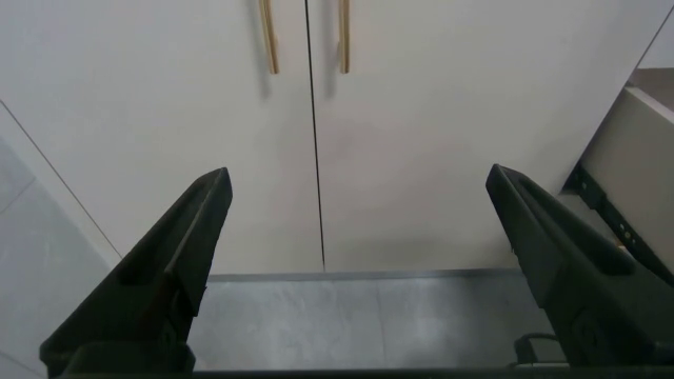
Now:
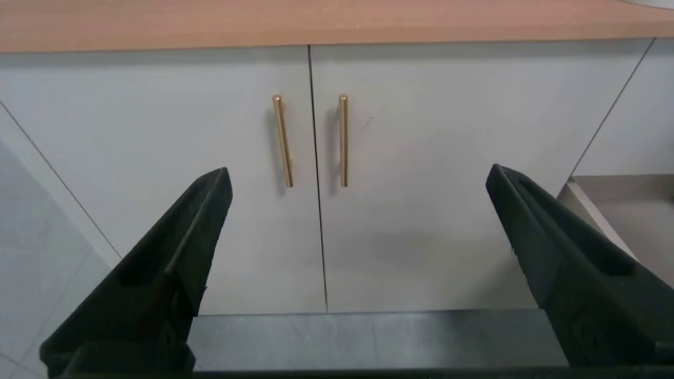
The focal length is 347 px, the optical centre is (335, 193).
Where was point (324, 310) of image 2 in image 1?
[321, 269]
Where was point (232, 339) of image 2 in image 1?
[216, 306]
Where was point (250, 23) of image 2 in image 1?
out of view
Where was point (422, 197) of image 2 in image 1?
[442, 102]
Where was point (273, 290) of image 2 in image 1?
[260, 239]
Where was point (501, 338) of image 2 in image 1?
[524, 303]
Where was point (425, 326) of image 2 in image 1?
[437, 292]
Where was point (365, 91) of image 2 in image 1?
out of view
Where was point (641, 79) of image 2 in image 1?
out of view
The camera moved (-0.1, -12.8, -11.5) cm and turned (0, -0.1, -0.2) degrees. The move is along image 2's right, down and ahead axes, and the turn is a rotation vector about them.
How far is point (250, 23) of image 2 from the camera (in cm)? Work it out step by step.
In image 1: out of view, so can't triangulate
Depth ≈ 35.6 cm
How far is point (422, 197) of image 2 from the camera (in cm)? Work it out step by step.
In image 1: (442, 102)
Lens distortion: small
Corrected for the turn = (442, 102) rotated by (0, 0.1, 0.2) degrees = (443, 102)
Disparity in y = 102 - 197 = -95 px
Pixels from centre = 102 - 193 = -91 px
Depth = (focal length × move down - pixels from centre × move ahead) / disparity = (347 × (-12.8) - (-91) × (-11.5)) / (-95) = (-4441.6 - 1046.5) / (-95) = -5488.1 / (-95) = 57.8 cm
